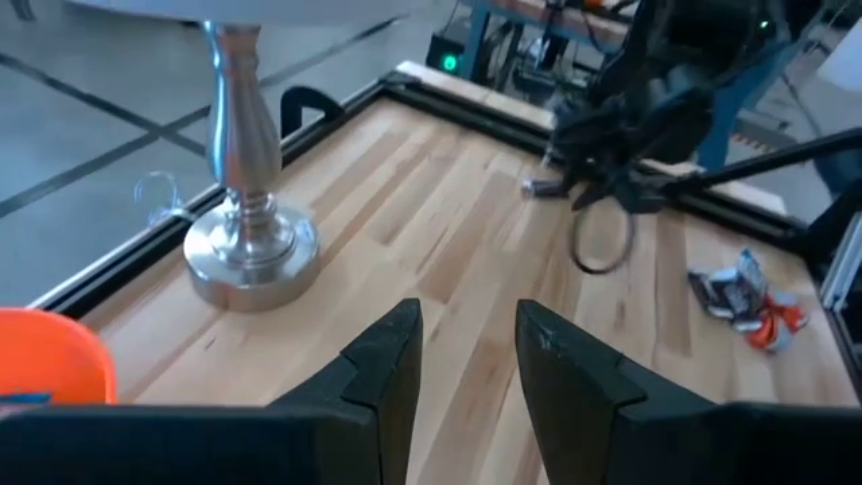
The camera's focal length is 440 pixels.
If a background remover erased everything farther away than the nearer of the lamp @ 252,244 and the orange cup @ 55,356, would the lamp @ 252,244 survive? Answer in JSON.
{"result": "no"}
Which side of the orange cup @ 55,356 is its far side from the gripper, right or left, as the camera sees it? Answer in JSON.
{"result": "left"}
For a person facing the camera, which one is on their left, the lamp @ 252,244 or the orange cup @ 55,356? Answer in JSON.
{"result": "the lamp"}
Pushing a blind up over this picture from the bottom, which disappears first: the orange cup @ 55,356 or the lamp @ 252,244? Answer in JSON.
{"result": "the orange cup"}
